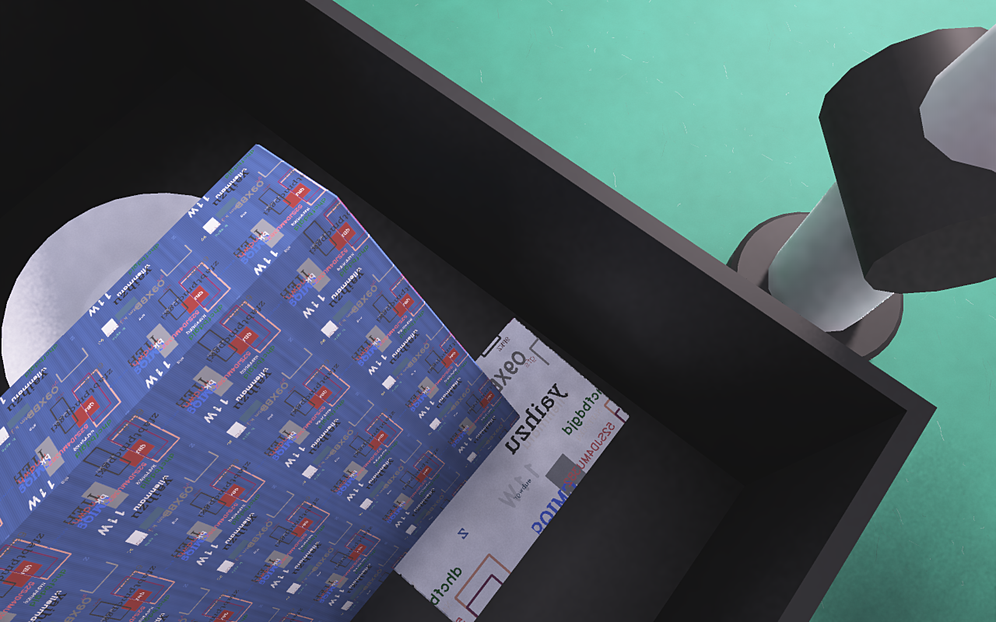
What is the distance between pixel column 577, row 494 and the box at column 513, row 476, measured point to point? Reply in plain English.
Answer:
Roughly 8.1 cm in a straight line.
What is the distance between pixel column 435, row 614 and pixel column 955, row 206, measured point to point? Reply in plain English.
Answer:
Roughly 38.3 cm in a straight line.
What is the distance between pixel column 512, row 433 and pixel column 446, row 444, measured point to point? Reply in plain English.
Answer:
Roughly 8.6 cm in a straight line.
What is the distance between pixel column 708, row 89 and pixel column 611, row 469, measured point to point? Reply in plain English.
Answer:
Roughly 35.0 cm in a straight line.
I'd like the distance from the camera to the box at column 513, row 476. Reply in plain English.
Answer:
The depth is 44.9 cm.
Camera-to-pixel column 611, row 469 range? Reply in plain English.
Answer:
The camera is 51.6 cm from pixel column 611, row 469.
